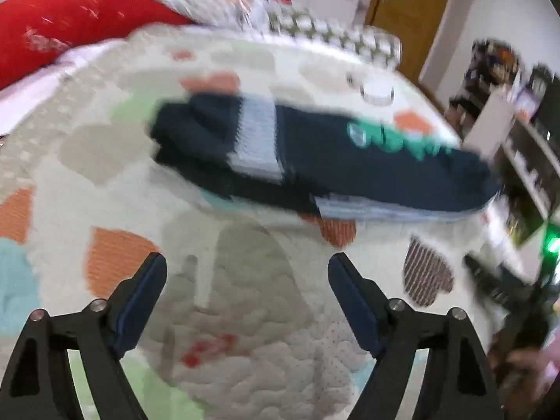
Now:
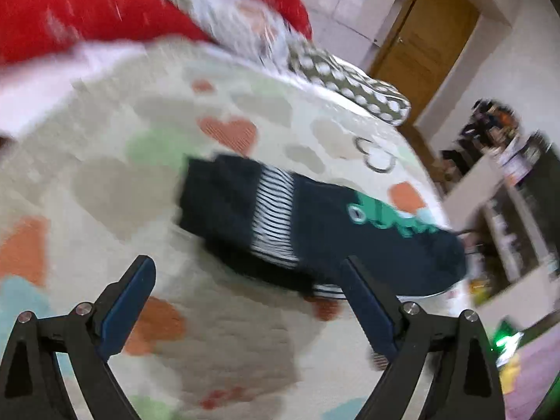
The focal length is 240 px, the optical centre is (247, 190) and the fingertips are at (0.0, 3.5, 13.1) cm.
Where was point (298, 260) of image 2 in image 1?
[288, 176]
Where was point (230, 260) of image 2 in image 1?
[212, 185]
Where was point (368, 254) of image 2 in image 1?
[377, 179]
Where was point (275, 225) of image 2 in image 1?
[259, 146]
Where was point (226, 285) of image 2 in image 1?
[209, 211]
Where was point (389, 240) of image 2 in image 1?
[400, 165]
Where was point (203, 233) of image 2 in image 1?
[181, 162]
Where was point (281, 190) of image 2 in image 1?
[264, 117]
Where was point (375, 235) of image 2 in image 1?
[383, 161]
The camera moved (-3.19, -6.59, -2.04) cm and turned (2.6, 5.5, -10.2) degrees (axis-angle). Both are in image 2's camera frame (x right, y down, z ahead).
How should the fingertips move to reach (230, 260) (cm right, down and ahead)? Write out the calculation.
Same point in image 1: (212, 185)
Lens distortion: small
With the camera's turn undone = (212, 185) rotated by (-2.6, -5.5, 10.2) degrees = (189, 188)
Disparity in y = 188 - 260 = -72 px
Pixels from centre = 188 - 190 = -2 px
Depth = (focal length · move down - pixels from centre · move ahead) / disparity = (240 · (-6.59) - (-2) · (-2.04)) / (-72) = (-1581.6 - 4.08) / (-72) = -1585.68 / (-72) = 22.0 cm
Right of the camera ≈ -1.6 cm
Down from the camera ≈ 6.6 cm
From the fingertips = (right, down, depth) - fingertips = (-1.6, 6.6, 22.0) - (0.0, 3.5, 13.1) = (-1.6, 3.1, 8.9) cm
Would the fingertips close on that exact spot? no
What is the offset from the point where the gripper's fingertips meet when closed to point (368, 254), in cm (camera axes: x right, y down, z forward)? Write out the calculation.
Same point in image 1: (377, 179)
Lens distortion: too large to triangulate
Depth by eye ≈ 26.5 cm
Right of the camera ≈ 15.2 cm
Down from the camera ≈ 8.0 cm
From the fingertips = (right, down, depth) - fingertips = (15.2, 8.0, 26.5) - (0.0, 3.5, 13.1) = (15.2, 4.5, 13.4) cm
Would the fingertips close on that exact spot? no
